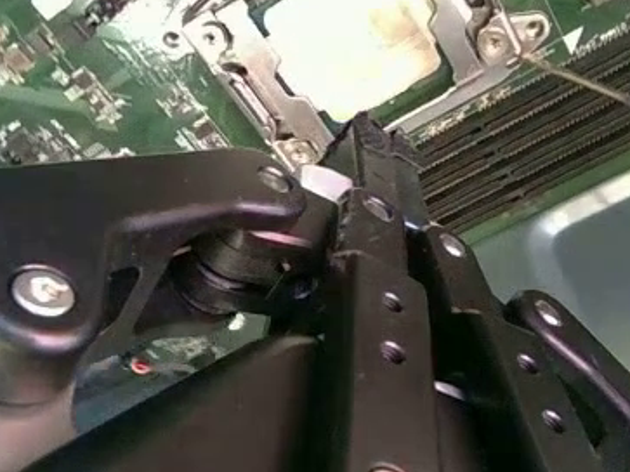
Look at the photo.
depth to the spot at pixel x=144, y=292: 98 mm.
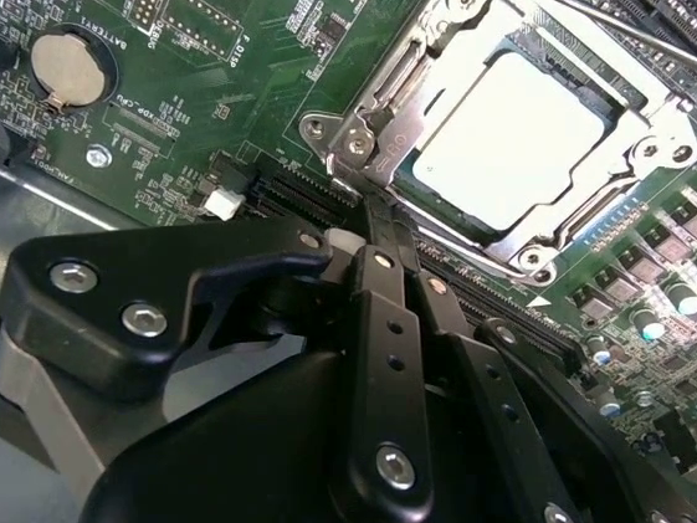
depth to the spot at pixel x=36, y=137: 151 mm.
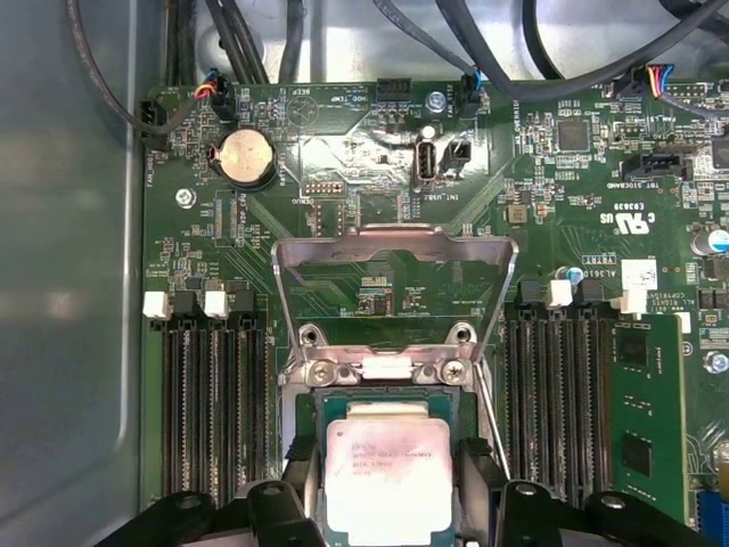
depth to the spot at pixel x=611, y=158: 169 mm.
